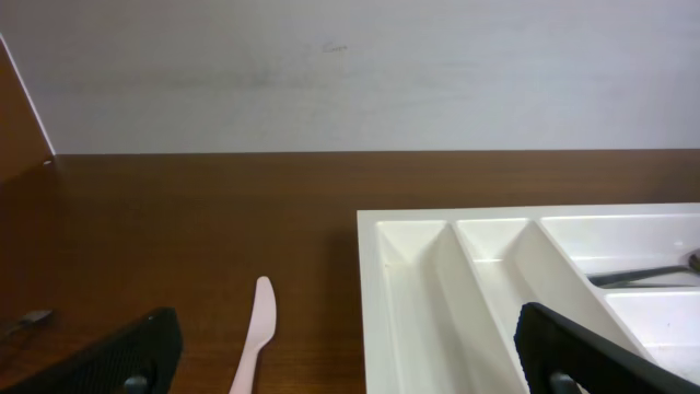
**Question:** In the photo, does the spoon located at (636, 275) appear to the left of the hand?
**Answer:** nope

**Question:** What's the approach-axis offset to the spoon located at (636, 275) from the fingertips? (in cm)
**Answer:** approx. 21.0 centimetres

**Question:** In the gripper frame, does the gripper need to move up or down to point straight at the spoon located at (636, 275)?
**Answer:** down

